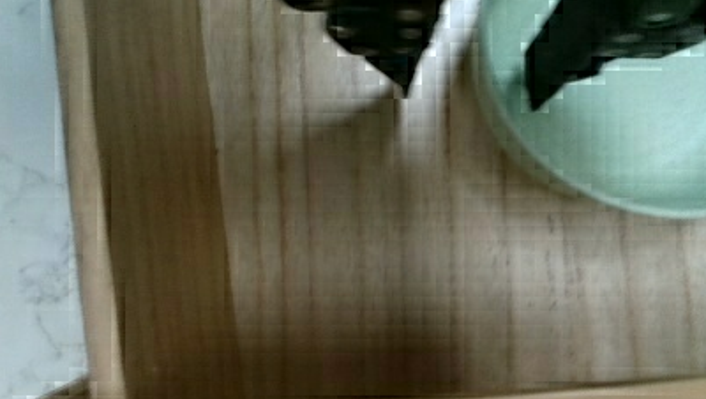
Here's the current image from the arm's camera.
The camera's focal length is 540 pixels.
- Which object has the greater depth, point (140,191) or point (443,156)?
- point (443,156)
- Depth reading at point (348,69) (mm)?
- 215 mm
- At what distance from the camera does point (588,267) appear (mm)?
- 203 mm
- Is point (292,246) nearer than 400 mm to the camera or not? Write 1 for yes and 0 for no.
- 1
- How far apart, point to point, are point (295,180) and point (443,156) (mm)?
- 59 mm
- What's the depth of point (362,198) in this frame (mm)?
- 213 mm
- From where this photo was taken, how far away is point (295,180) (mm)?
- 215 mm
